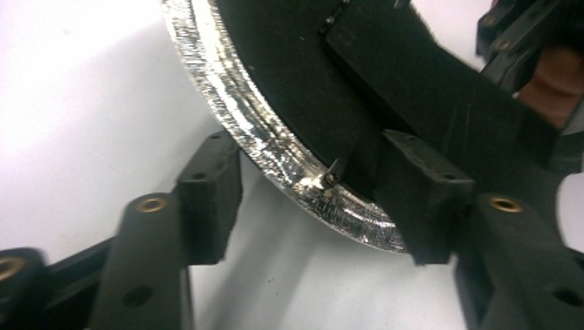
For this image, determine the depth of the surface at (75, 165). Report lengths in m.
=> Depth: 0.11 meters.
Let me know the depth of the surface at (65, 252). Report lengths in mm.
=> Maybe 95 millimeters.
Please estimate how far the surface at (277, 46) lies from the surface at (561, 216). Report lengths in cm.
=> 21 centimeters or so.
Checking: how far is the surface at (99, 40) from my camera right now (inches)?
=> The camera is 6 inches from the surface at (99, 40).
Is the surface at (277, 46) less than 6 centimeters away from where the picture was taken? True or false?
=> false
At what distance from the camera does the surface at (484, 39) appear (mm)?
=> 175 millimeters from the camera.
